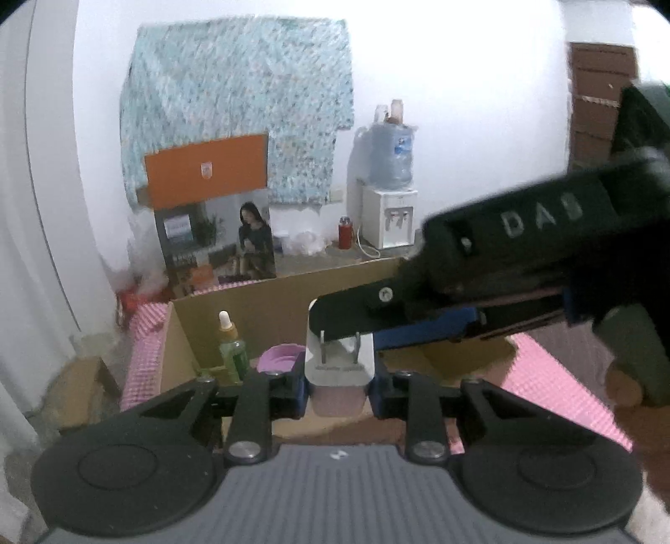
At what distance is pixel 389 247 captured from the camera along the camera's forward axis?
6.043ft

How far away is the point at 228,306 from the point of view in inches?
14.26

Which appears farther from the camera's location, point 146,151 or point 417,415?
point 146,151

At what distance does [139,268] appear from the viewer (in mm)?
1340

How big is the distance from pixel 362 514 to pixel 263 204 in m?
1.17

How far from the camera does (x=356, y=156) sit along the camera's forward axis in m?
1.74

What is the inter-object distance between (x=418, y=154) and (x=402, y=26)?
34.41 inches

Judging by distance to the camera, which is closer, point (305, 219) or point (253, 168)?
point (253, 168)

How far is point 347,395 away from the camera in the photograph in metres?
0.11

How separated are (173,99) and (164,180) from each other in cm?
80.0

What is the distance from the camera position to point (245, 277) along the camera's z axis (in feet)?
4.00

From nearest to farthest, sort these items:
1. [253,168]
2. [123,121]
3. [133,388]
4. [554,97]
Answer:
[133,388] → [253,168] → [123,121] → [554,97]

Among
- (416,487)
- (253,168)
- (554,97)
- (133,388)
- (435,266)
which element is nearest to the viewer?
(416,487)

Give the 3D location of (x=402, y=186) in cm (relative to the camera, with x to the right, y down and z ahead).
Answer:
(35.0, -54.0, 169.3)

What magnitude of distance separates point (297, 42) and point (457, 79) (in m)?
1.05

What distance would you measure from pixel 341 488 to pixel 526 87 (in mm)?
2766

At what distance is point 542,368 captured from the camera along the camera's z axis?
1.132ft

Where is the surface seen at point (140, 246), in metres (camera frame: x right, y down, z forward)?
(-0.991, -0.171, 1.311)

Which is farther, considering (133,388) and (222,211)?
(222,211)

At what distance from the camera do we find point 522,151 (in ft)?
6.66

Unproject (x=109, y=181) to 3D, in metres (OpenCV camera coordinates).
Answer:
(-1.117, -0.482, 1.143)

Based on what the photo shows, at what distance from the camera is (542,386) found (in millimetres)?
319

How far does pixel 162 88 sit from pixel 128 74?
0.851 ft
